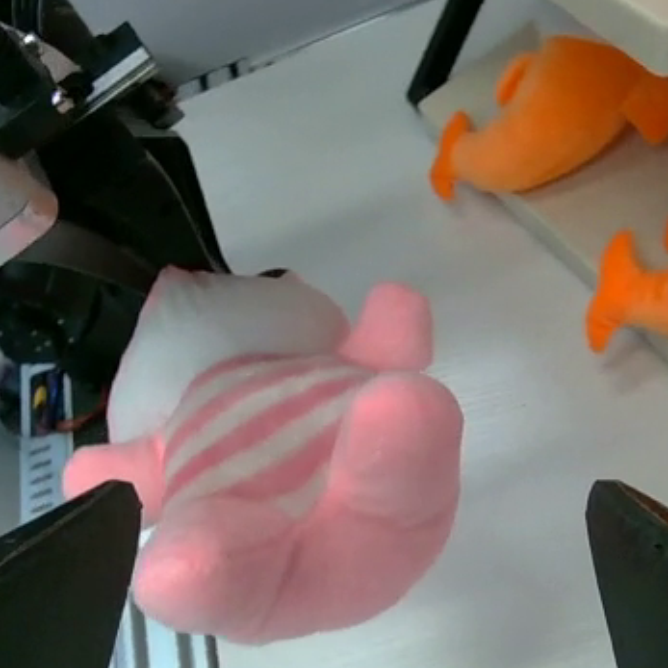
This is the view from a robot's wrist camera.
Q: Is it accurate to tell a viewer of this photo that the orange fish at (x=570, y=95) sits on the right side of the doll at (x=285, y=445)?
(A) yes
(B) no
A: (A)
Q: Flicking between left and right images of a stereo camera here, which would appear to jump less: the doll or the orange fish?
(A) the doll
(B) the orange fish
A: (B)
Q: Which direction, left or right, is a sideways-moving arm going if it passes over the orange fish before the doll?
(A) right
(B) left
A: (B)
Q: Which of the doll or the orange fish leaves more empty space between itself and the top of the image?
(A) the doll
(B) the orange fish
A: (A)
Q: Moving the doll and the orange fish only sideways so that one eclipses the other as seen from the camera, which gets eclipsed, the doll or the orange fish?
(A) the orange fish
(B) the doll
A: (A)
